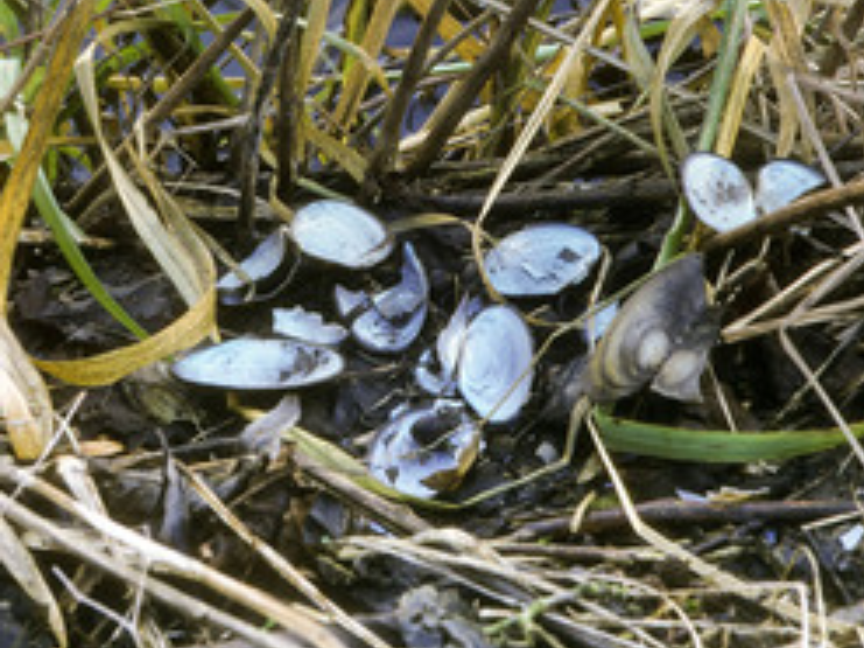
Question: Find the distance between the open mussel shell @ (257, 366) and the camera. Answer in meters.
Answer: 1.152 meters.

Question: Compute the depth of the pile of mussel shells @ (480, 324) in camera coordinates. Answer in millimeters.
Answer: 1161 millimeters.

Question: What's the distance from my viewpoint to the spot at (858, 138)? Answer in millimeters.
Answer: 1221 millimeters.

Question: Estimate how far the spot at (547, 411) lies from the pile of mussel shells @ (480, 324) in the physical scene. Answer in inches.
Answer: 2.0 inches.

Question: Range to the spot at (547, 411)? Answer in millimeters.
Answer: 1140 millimeters.

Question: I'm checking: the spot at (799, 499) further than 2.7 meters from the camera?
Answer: No.

